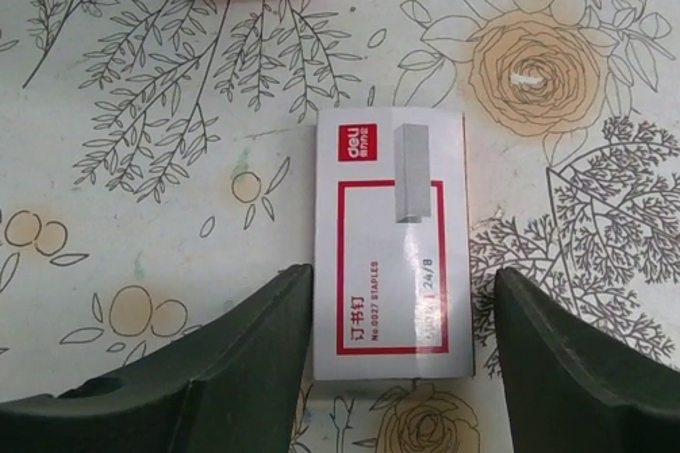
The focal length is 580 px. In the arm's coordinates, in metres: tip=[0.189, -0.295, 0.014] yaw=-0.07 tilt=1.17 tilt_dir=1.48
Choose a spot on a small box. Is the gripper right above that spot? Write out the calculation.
Small box: pixel (392, 268)
Where the gripper would land: (405, 276)
Gap right in the picture ≈ -0.004 m
Gap up in the picture ≈ 0.001 m
Picture right, in the arm's axes = (cos(yaw), sin(yaw)) = (cos(-0.07), sin(-0.07)) = (0.998, -0.070)
Picture up, in the arm's axes = (-sin(yaw), cos(yaw)) = (0.070, 0.998)
Move = gap right × picture right + gap up × picture up = -0.004 × (0.998, -0.070) + 0.001 × (0.070, 0.998) = (-0.004, 0.001) m
Target = tip + move = (0.189, -0.295) + (-0.004, 0.001) = (0.185, -0.294) m
Length of the move = √((-0.004)² + 0.001²) = 0.004 m
Lined up (within 0.02 m)? 0.004 < 0.02, so yes
